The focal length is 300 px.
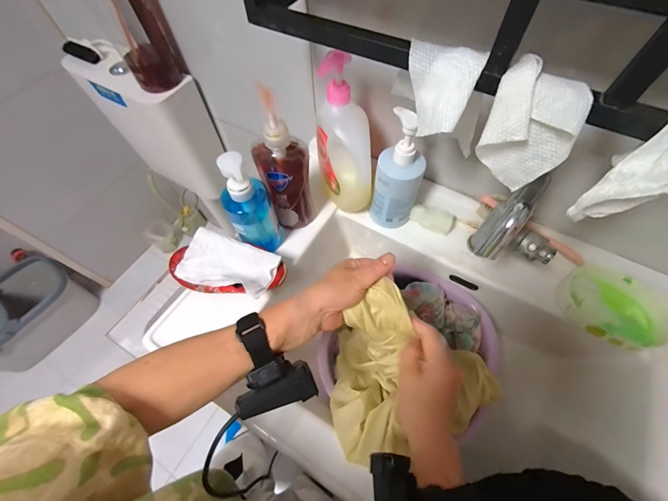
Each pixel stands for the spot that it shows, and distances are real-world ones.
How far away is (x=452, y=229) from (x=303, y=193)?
0.285 m

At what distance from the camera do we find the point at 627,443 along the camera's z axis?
0.393 meters

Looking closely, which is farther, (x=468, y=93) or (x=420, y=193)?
(x=420, y=193)

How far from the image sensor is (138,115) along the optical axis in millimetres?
767

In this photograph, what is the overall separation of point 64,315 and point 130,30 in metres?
1.111

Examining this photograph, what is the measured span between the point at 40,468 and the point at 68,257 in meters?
1.498

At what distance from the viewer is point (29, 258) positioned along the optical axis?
1181mm

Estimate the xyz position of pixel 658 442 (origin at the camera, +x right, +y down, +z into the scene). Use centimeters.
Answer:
(41.2, 24.4, 37.5)

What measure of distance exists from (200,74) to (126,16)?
15.4cm

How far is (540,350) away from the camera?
548 millimetres

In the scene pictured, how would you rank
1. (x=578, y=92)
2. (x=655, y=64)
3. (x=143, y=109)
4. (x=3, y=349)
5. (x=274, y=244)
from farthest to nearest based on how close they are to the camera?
(x=3, y=349) → (x=143, y=109) → (x=274, y=244) → (x=578, y=92) → (x=655, y=64)

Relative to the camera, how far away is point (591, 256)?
48.8 cm

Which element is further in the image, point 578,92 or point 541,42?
point 541,42

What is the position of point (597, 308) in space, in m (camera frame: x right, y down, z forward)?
(0.394, 0.086, 0.442)

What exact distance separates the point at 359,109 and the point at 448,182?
0.214m

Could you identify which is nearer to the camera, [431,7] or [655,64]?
[655,64]

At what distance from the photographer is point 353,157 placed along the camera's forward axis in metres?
0.469

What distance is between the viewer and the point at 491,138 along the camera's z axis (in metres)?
0.275

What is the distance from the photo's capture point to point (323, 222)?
555 mm

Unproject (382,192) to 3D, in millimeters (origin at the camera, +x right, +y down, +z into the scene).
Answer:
(80, -95, 485)

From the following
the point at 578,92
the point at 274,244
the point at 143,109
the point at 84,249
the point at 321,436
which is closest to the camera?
the point at 578,92

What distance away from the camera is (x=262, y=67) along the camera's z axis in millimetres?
741

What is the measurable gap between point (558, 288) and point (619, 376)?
0.478ft
